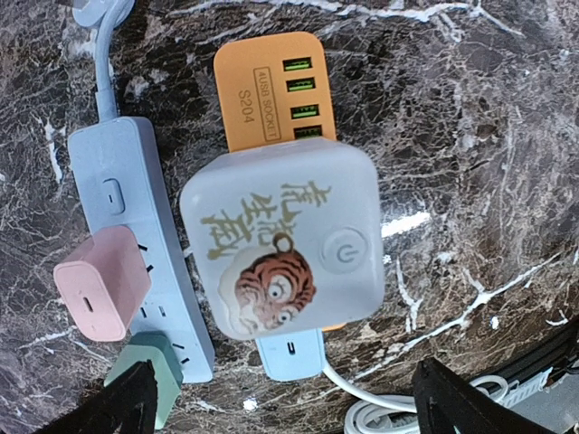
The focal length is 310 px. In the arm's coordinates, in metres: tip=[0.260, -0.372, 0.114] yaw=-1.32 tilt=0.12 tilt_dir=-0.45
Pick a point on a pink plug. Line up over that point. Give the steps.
Pink plug: at (103, 280)
Spot straight below the gripper: (283, 329)
Offset right in the picture ≈ -0.073 m
Offset up in the picture ≈ 0.022 m
Picture right, in the arm's axes = (cos(yaw), sin(yaw)) = (cos(-1.32), sin(-1.32)) = (0.248, -0.969)
Picture up, in the arm's axes = (-sin(yaw), cos(yaw)) = (0.969, 0.248)
Move = offset right * picture right + offset up * picture up = -0.073 * (0.248, -0.969) + 0.022 * (0.969, 0.248) = (0.003, 0.076) m
New position = tip + move = (0.260, -0.372) + (0.003, 0.076) = (0.263, -0.296) m
Length of the move = sqrt(0.003^2 + 0.076^2) = 0.076 m
Lined up before moving (within 0.02 m)? 0.076 >= 0.02, so no
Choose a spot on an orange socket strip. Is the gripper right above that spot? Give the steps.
Orange socket strip: at (272, 80)
Spot straight below the gripper: (283, 329)
Offset right in the picture ≈ 0.001 m
Offset up in the picture ≈ 0.096 m
Picture right, in the arm's axes = (cos(yaw), sin(yaw)) = (cos(-1.32), sin(-1.32)) = (0.248, -0.969)
Picture up, in the arm's axes = (-sin(yaw), cos(yaw)) = (0.969, 0.248)
Move = offset right * picture right + offset up * picture up = 0.001 * (0.248, -0.969) + 0.096 * (0.969, 0.248) = (0.093, 0.023) m
New position = tip + move = (0.260, -0.372) + (0.093, 0.023) = (0.353, -0.349) m
Length of the move = sqrt(0.093^2 + 0.023^2) = 0.096 m
Lined up (within 0.02 m)? 0.096 >= 0.02, so no
